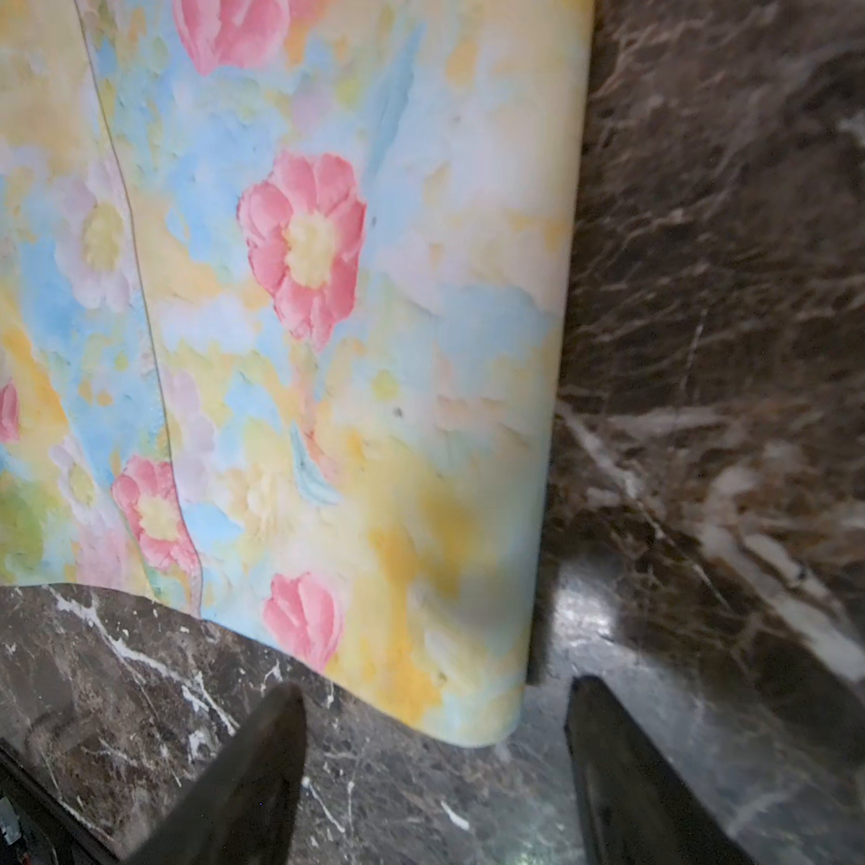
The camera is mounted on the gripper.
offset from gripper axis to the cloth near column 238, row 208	left by 2.1 in, then up by 3.1 in
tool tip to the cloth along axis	3.2 in
